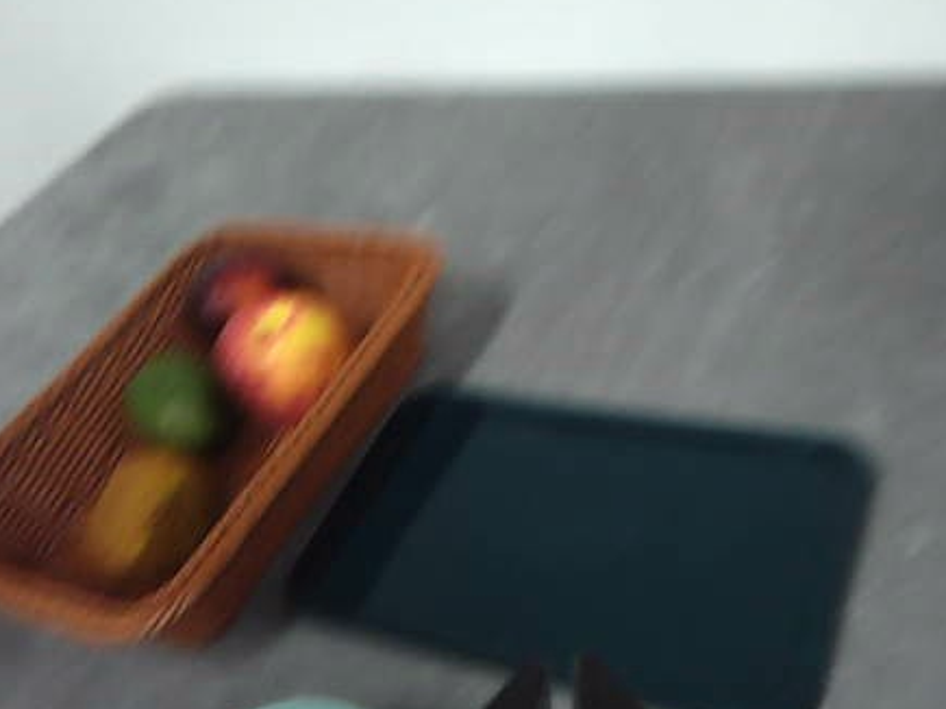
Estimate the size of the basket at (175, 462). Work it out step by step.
True size ≈ 28.6 cm
Edges: (28, 618), (393, 232)
Apparent size = sqrt((393 - 28)^2 + (618 - 232)^2) = 531 px
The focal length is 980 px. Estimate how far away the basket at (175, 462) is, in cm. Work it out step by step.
Depth = focal length * true size / apparent size = 980 * 28.6 / 531 = 52.8 cm
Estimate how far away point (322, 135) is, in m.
0.839
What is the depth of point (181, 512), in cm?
51.3
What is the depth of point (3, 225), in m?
0.863
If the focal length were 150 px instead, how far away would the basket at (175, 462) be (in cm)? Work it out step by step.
Depth = focal length * true size / apparent size = 150 * 28.6 / 531 = 8.1 cm
